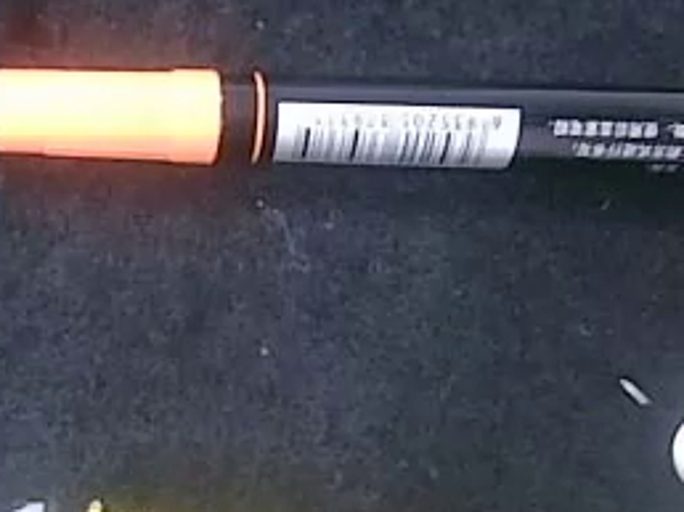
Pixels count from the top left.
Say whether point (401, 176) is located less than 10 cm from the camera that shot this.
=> No.
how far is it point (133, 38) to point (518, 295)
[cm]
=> 6 cm.
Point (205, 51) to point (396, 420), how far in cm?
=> 5 cm.
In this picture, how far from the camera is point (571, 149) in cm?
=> 16 cm.
